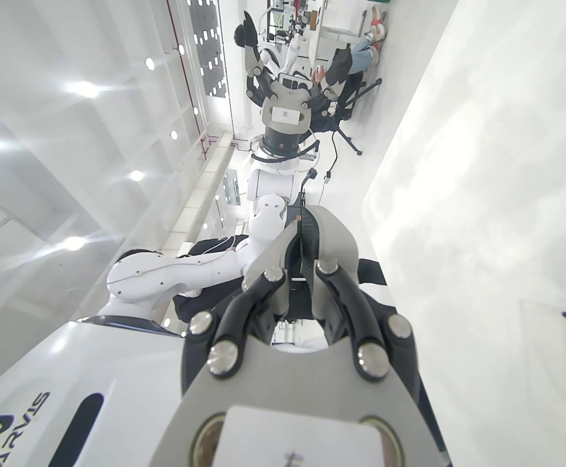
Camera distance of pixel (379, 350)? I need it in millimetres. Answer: 58 mm.
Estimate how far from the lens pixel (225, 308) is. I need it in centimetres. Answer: 7.8 cm.
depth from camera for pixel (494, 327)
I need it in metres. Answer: 0.222 m.
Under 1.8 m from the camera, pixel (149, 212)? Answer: No.
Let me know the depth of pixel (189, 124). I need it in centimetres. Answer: 518.8 cm.
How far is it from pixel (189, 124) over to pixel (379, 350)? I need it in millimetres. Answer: 6426 mm.
